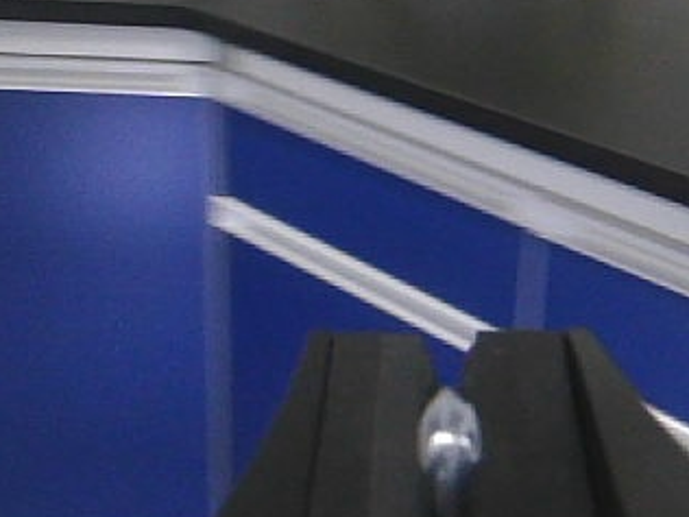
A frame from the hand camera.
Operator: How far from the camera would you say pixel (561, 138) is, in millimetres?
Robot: 824 millimetres
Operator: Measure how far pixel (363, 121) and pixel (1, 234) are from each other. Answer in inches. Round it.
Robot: 17 inches
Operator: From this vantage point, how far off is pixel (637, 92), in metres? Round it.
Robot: 0.90 metres
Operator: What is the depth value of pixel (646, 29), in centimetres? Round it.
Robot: 106 centimetres
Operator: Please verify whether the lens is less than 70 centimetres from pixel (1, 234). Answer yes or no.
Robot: no
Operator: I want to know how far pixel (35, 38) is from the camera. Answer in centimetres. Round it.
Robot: 105 centimetres
